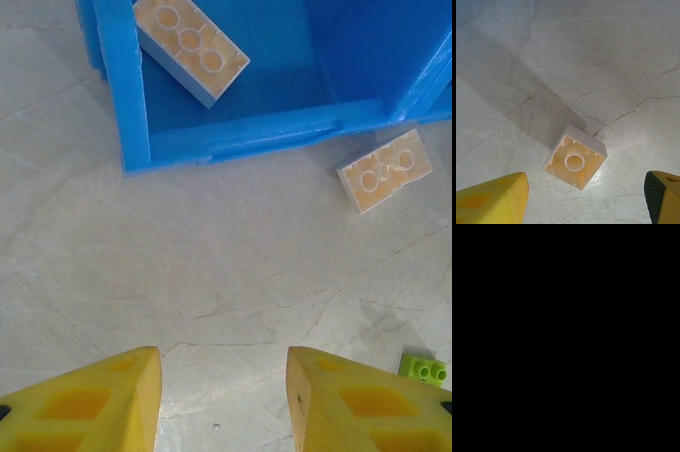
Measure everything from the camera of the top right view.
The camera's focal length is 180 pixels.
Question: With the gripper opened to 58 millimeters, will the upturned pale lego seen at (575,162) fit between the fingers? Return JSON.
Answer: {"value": true}

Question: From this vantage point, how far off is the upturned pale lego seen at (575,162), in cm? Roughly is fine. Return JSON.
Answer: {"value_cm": 12}

